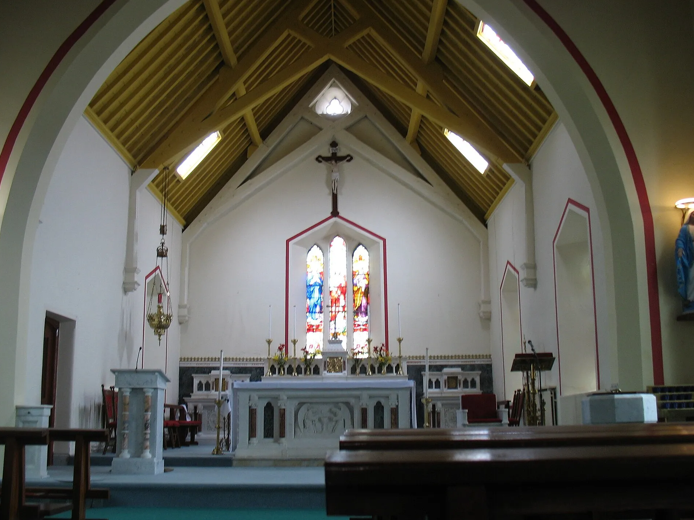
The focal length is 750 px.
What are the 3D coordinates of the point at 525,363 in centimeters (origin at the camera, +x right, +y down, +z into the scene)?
(178, 103, 742)

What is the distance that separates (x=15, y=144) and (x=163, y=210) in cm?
406

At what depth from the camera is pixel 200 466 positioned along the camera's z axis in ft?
23.9

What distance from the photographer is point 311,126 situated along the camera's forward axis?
12.1 m

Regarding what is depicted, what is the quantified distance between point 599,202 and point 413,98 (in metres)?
3.84

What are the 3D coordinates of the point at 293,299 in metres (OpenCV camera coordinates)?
(-0.84, 0.62, 11.66)

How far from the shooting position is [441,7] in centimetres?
788

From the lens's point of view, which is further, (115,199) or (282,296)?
(282,296)

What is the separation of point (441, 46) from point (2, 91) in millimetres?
4869

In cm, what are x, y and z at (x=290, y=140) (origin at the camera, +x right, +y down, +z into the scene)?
(-91, -194, 1208)

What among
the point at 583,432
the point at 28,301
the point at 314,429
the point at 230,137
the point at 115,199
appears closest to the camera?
the point at 583,432

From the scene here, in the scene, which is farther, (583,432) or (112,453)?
(112,453)

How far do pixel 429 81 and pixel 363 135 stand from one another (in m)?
3.06

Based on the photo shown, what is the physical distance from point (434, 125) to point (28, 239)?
605 centimetres

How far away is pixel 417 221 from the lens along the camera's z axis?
1176 centimetres

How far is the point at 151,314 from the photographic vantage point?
9.67 meters

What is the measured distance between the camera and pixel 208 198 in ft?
39.1

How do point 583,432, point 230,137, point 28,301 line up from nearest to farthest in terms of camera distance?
1. point 583,432
2. point 28,301
3. point 230,137

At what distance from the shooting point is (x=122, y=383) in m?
6.47

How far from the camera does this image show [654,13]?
6.03 meters

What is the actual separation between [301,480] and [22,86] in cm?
395

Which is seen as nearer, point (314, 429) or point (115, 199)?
point (314, 429)

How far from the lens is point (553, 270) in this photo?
318 inches
